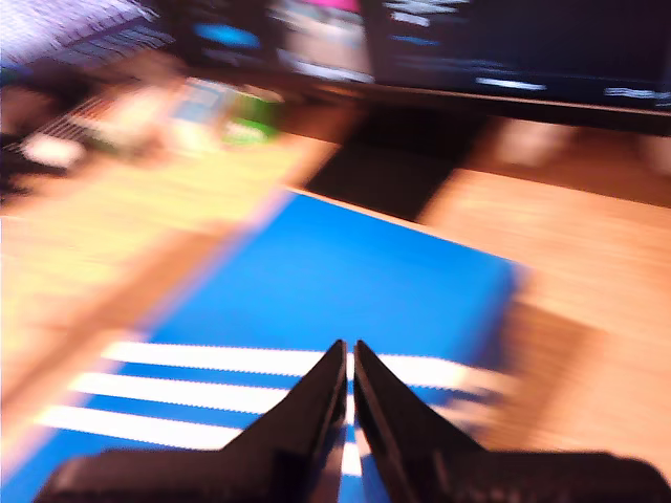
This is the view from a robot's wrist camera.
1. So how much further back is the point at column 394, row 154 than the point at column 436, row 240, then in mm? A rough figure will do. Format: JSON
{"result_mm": 251}
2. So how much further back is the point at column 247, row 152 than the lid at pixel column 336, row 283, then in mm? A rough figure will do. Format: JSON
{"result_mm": 361}
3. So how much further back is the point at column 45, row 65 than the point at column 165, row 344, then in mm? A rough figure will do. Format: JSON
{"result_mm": 420}
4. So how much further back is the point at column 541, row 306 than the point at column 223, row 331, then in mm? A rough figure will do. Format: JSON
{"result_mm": 77}
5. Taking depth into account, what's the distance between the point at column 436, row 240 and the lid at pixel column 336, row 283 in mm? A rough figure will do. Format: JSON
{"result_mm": 67}
